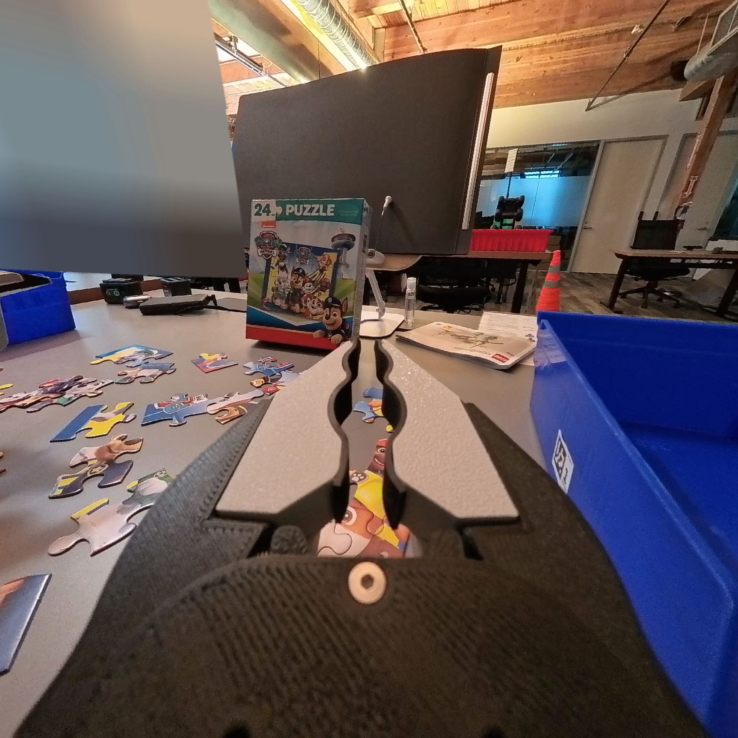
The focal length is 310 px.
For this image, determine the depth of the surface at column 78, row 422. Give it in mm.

about 304 millimetres

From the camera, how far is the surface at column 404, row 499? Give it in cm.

about 7.1 centimetres

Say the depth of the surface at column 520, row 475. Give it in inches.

about 2.8 inches

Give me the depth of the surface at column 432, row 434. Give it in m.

about 0.083 metres

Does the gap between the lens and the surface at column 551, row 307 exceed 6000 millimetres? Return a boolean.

false

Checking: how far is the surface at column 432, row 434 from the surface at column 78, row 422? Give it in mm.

about 376 millimetres

